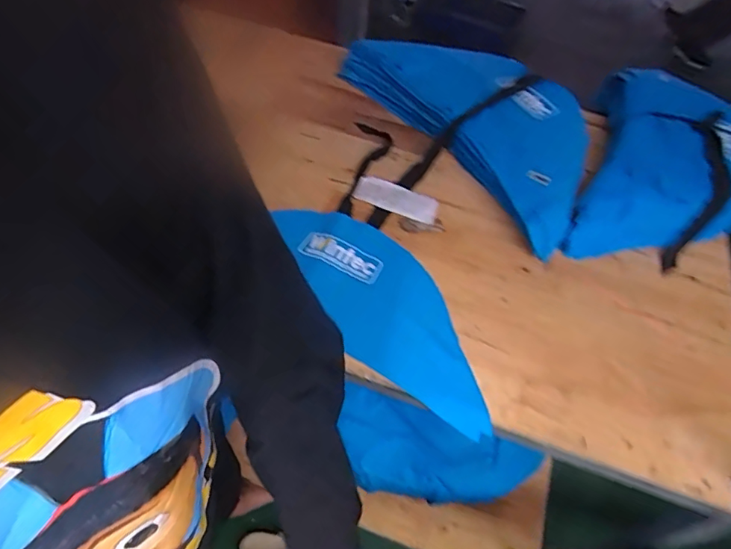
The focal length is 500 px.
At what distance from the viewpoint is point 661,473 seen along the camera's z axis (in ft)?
2.013

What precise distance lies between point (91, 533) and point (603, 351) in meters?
0.670

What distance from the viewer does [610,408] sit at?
66.6 centimetres

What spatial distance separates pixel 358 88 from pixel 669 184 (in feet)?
2.031

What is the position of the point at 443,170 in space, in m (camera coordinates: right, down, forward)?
(0.143, -0.192, 0.969)

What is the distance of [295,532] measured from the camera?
39.7 centimetres

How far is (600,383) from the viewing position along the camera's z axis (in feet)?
2.258

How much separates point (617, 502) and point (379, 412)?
67.6 cm

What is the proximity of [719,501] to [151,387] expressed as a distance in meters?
0.679

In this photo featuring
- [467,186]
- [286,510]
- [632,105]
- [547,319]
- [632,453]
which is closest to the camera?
[286,510]

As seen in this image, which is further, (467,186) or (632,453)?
(467,186)

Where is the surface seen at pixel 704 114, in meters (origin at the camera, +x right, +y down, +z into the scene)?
(0.579, -0.272, 0.920)

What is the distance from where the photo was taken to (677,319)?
30.29 inches

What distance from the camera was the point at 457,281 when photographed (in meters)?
0.788

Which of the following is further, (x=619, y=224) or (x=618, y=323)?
(x=619, y=224)

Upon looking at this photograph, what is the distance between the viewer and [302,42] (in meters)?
1.243

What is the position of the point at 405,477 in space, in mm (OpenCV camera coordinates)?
(81, 414, 1007)

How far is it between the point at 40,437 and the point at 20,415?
0.015 meters

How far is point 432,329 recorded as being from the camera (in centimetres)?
72.3

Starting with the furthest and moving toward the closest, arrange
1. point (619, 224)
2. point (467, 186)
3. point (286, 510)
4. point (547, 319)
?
point (467, 186)
point (619, 224)
point (547, 319)
point (286, 510)

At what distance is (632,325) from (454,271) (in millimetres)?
268

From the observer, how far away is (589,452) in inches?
24.73

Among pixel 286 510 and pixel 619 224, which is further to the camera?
pixel 619 224
